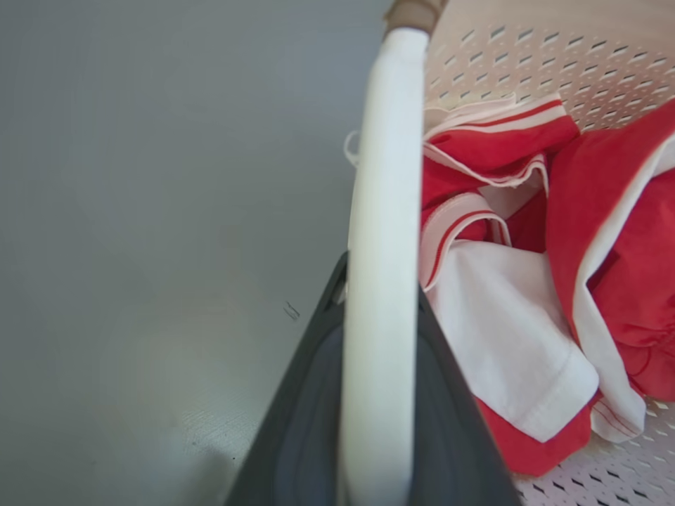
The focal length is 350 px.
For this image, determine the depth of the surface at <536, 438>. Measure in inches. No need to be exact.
6 in
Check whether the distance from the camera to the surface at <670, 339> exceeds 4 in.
Yes
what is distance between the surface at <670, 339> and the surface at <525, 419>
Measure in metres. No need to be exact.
0.08 m
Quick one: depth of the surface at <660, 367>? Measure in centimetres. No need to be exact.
17 cm
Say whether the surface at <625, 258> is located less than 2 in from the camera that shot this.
No
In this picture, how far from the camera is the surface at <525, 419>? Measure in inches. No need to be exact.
6 in
